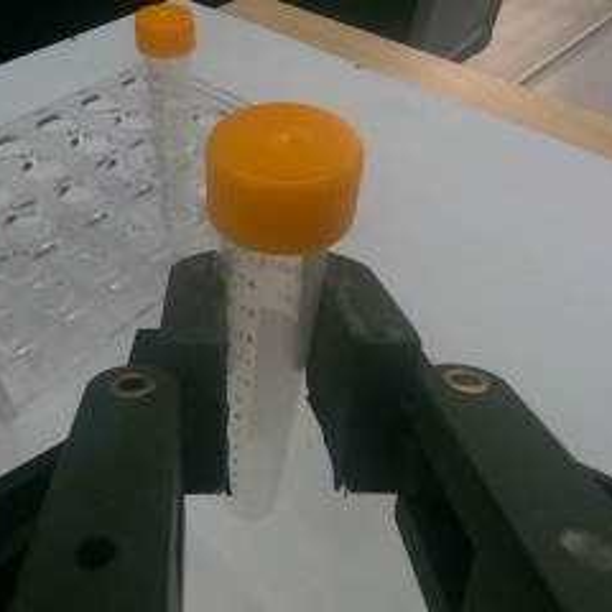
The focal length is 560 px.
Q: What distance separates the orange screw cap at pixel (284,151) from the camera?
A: 6.1 centimeters
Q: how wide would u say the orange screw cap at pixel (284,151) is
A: 1.7 centimeters
